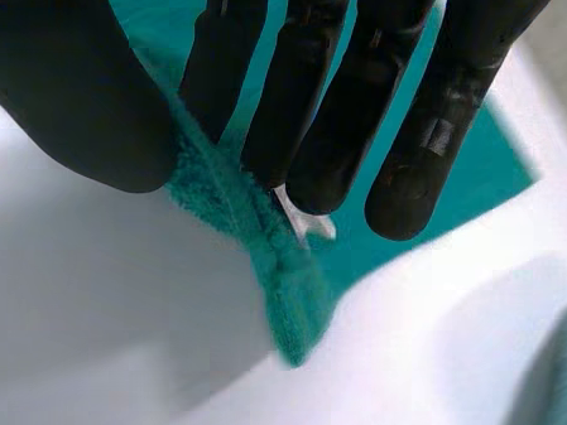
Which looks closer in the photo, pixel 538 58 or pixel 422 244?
pixel 422 244

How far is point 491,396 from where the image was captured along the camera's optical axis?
273mm

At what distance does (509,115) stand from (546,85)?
16.0cm

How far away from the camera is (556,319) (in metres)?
0.353

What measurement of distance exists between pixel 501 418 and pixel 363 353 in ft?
0.320

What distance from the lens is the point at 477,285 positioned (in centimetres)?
31.0

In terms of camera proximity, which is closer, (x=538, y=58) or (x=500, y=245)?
(x=500, y=245)

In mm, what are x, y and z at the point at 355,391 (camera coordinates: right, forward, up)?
(32, 223, -80)

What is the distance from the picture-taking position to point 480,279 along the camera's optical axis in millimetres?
315

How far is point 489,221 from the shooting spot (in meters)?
0.351

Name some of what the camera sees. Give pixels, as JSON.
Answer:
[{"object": "small white tag", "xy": [303, 226]}]

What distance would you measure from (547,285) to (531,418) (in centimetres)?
11.4

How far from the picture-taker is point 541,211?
0.420m

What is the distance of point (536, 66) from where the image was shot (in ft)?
1.946

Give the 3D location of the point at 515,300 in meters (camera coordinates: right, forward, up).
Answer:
(0.149, 0.330, -0.057)

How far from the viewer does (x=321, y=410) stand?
0.209 metres

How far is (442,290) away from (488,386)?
56 mm

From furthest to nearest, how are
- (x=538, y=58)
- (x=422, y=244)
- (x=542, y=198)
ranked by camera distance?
(x=538, y=58), (x=542, y=198), (x=422, y=244)
